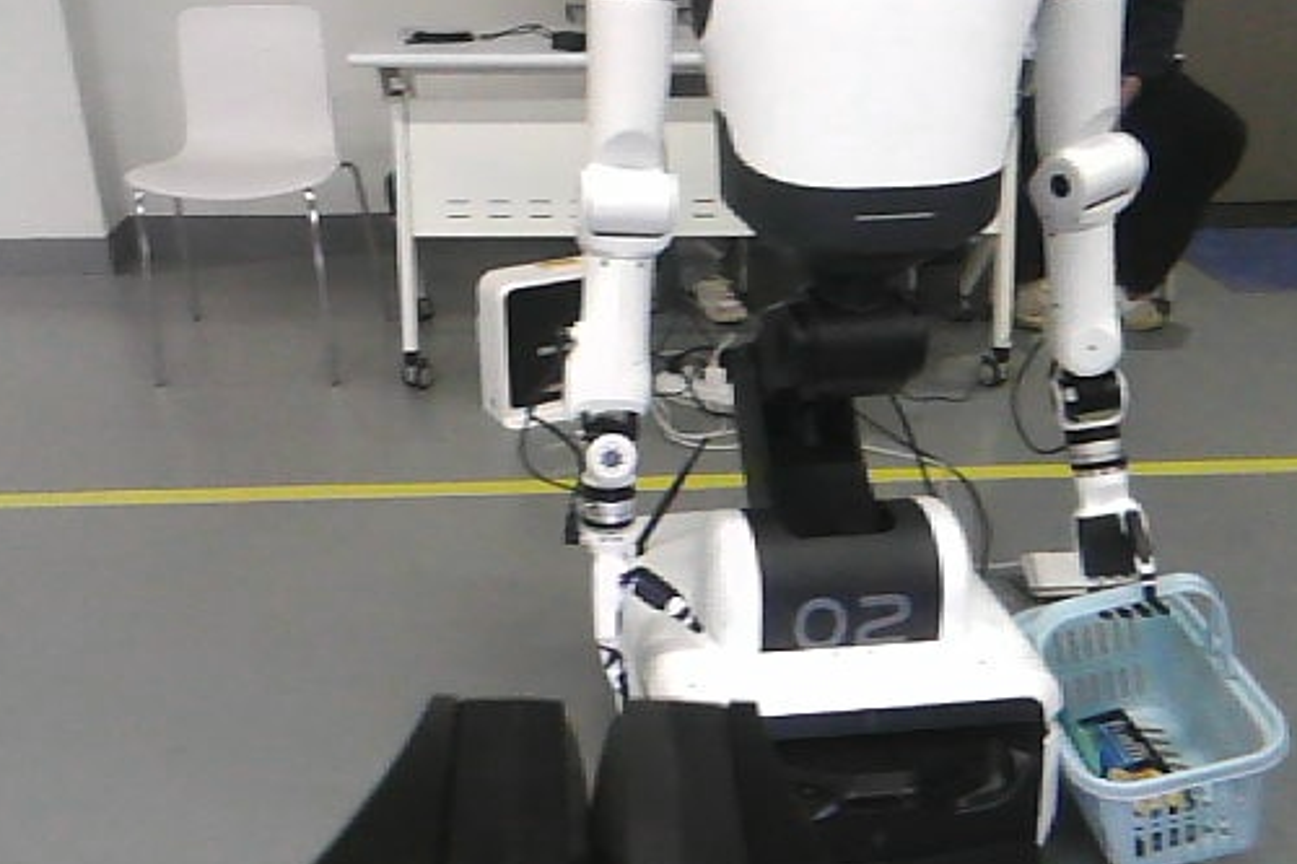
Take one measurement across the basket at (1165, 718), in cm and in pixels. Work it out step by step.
True size ≈ 31.9 cm
Endpoints: (1125, 586), (1208, 859)
Size in pixels = sqrt((1208 - 1125)^2 + (859 - 586)^2) = 285 px
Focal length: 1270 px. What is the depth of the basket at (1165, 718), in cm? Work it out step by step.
Distance = focal length * true size / size in pixels = 1270 * 31.9 / 285 = 142.2 cm
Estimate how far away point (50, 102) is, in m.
3.546
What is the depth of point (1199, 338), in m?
3.261
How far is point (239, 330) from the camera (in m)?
3.320
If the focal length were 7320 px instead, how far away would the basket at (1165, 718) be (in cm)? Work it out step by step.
Distance = focal length * true size / size in pixels = 7320 * 31.9 / 285 = 819.3 cm
